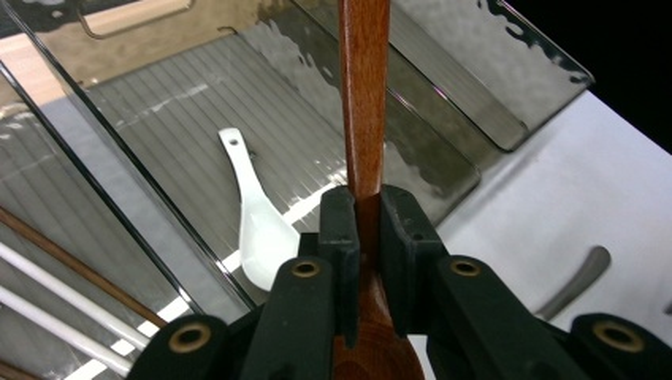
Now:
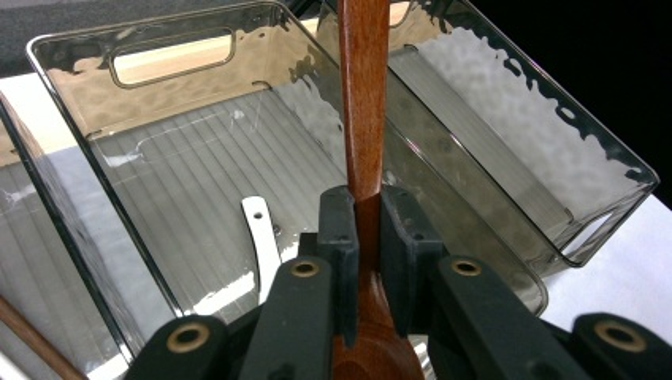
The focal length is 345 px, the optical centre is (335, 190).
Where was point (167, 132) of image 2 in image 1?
[144, 80]
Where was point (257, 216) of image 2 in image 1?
[233, 142]
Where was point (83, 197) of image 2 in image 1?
[76, 140]
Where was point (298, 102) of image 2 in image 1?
[263, 42]
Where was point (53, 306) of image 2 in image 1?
[67, 228]
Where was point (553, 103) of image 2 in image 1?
[502, 20]
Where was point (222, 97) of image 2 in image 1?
[191, 44]
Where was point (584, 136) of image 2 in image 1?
[530, 49]
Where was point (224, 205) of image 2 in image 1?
[203, 138]
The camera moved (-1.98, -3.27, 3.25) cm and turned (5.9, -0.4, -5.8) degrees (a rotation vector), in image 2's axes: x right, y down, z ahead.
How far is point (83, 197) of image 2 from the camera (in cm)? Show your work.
Match in image 1: (76, 140)
Lens distortion: small
Without the rotation = (76, 140) rotated by (-5.9, 0.4, 5.8) degrees = (88, 151)
Disparity in y = 151 - 197 = -46 px
Pixels from centre = 151 - 190 = -39 px
Depth = (focal length · move down - pixels from centre · move ahead) / disparity = (345 · (-3.27) - (-39) · 3.25) / (-46) = (-1128.15 - (-126.75)) / (-46) = -1001.4 / (-46) = 21.8 cm
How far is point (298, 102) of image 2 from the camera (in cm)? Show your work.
Match in image 1: (263, 42)
Lens distortion: small
Without the rotation = (263, 42) rotated by (-5.9, 0.4, 5.8) degrees = (281, 76)
Disparity in y = 76 - 102 = -26 px
Pixels from centre = 76 - 190 = -114 px
Depth = (focal length · move down - pixels from centre · move ahead) / disparity = (345 · (-3.27) - (-114) · 3.25) / (-26) = (-1128.15 - (-370.5)) / (-26) = -757.65 / (-26) = 29.1 cm
